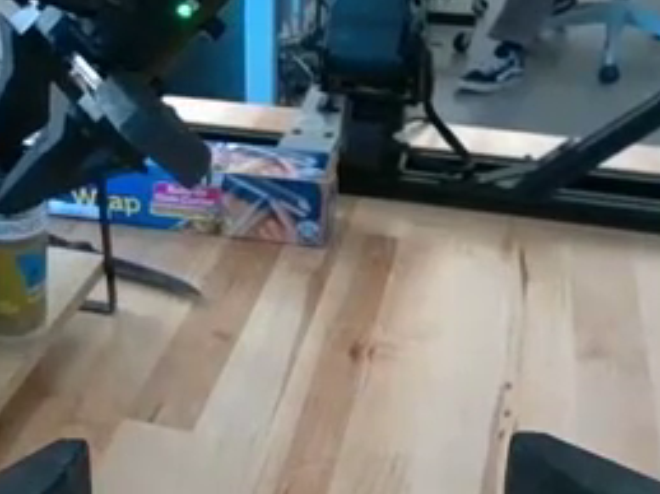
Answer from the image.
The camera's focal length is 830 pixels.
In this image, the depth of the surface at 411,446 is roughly 489 mm.
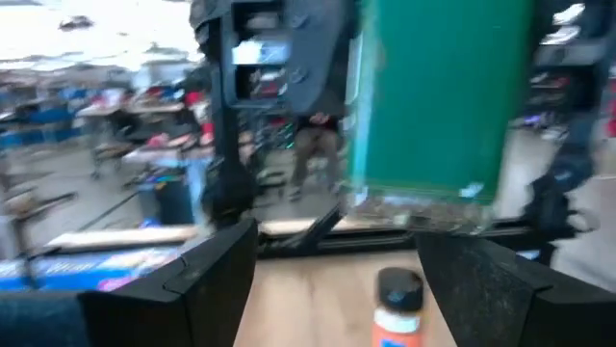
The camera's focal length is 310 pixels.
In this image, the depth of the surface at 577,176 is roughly 560 mm.
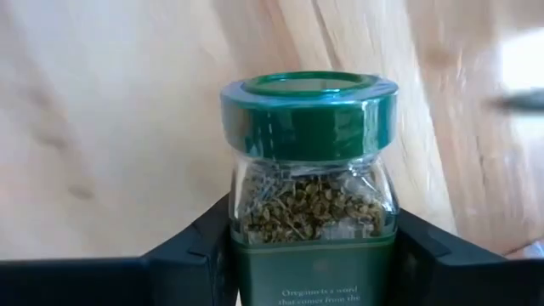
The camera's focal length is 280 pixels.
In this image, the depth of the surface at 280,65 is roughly 130 mm.
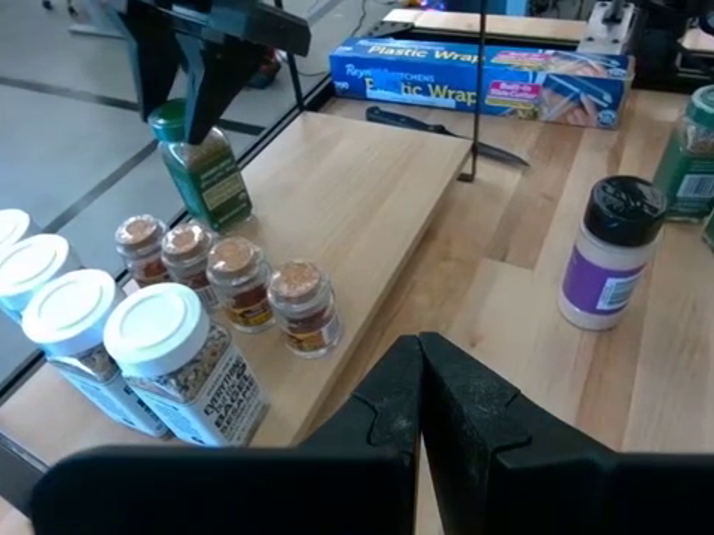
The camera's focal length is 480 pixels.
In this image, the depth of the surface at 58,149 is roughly 2384 mm.
